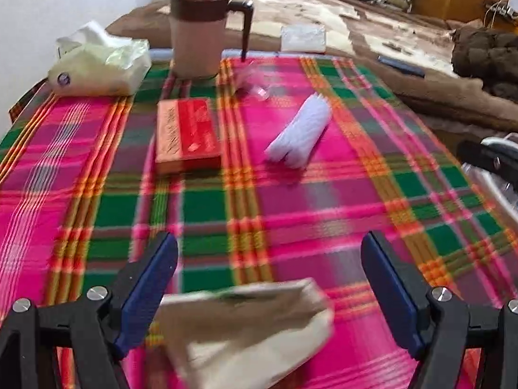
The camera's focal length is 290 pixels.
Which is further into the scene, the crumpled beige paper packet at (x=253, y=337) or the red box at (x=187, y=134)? the red box
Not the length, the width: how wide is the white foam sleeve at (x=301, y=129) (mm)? 34 millimeters
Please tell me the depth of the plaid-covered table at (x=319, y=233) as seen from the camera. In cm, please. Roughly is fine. 22 centimeters
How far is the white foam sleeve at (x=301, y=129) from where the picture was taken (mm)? 274 millimeters
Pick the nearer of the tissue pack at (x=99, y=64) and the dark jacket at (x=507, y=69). the tissue pack
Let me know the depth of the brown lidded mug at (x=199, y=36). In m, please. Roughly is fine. 0.36 meters
